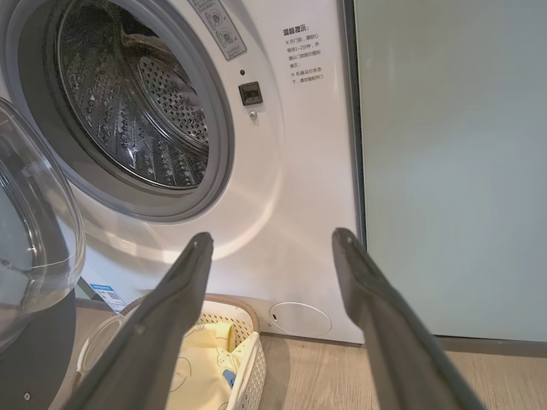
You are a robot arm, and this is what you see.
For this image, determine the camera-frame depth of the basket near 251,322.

Roughly 49.5 cm.

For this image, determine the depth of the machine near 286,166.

Roughly 32.1 cm.

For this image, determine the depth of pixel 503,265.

Roughly 33.3 cm.

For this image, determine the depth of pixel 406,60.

Roughly 22.9 cm.

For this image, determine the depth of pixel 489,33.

Roughly 20.4 cm.

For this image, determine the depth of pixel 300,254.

Roughly 40.3 cm.

